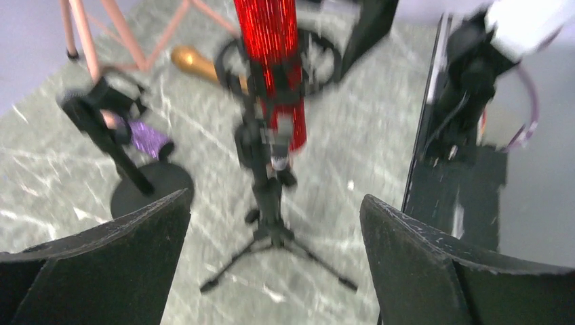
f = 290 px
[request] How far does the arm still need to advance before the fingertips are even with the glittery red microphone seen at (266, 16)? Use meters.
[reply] 0.107 meters
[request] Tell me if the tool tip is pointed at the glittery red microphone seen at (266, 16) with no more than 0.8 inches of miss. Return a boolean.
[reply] False
